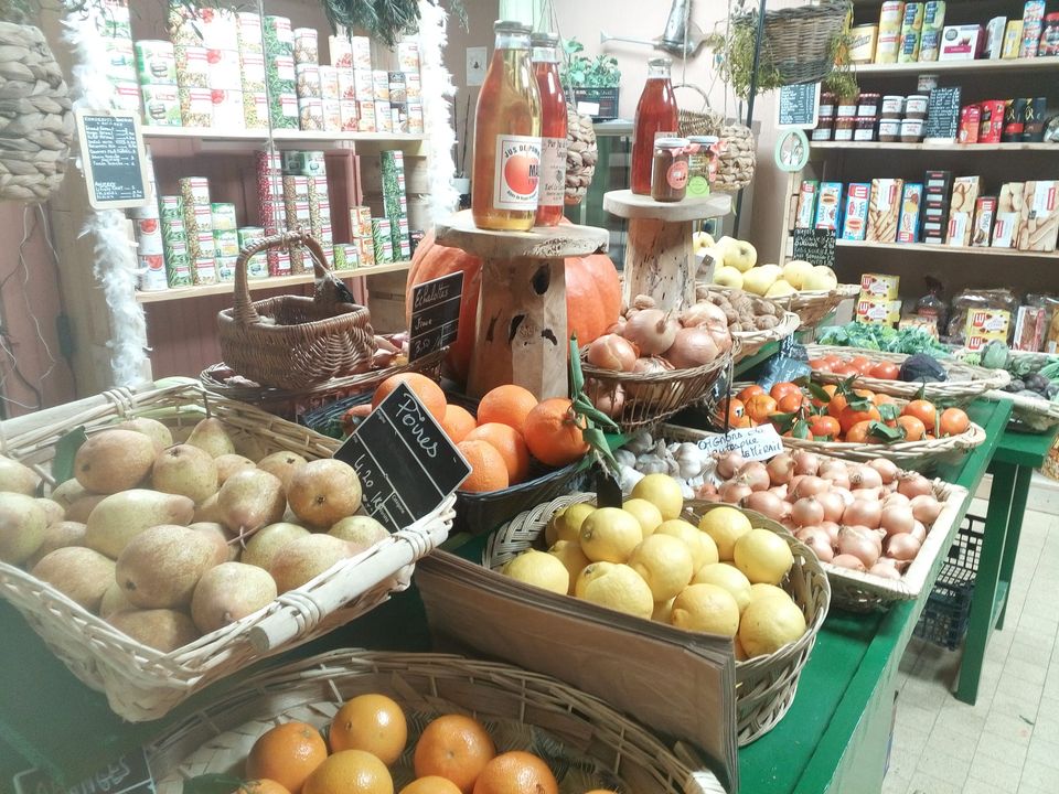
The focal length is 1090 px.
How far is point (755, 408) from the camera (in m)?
2.078
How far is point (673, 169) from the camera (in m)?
1.793
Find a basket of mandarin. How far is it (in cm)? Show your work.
Pixel: (853, 422)
Endpoints: (720, 403), (983, 440)
Size in the image = √((983 − 720)² + (440 − 403)²) = 266 px
Physical size ≈ 50.2 cm
Depth = focal length × physical size ÷ size in the image = 1090 × 50.2 ÷ 266 = 205.7 cm
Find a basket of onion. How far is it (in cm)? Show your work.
Pixel: (835, 514)
Endpoints: (656, 444), (941, 554)
Size in the image = √((941 − 656)² + (554 − 444)²) = 305 px
Physical size ≈ 47.1 cm
Depth = focal length × physical size ÷ size in the image = 1090 × 47.1 ÷ 305 = 168.3 cm
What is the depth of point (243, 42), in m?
2.943
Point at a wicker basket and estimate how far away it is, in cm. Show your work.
Pixel: (750, 675)
Endpoints: (519, 516), (806, 658)
Size in the image = √((806 − 519)² + (658 − 516)²) = 320 px
Physical size ≈ 38.3 cm
Depth = focal length × physical size ÷ size in the image = 1090 × 38.3 ÷ 320 = 130.5 cm
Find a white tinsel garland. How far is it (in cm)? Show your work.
Pixel: (107, 220)
Endpoints: (81, 14), (130, 385)
Size in the image = √((130 − 81)² + (385 − 14)²) = 374 px
Physical size ≈ 88.5 cm
Depth = focal length × physical size ÷ size in the image = 1090 × 88.5 ÷ 374 = 257.9 cm
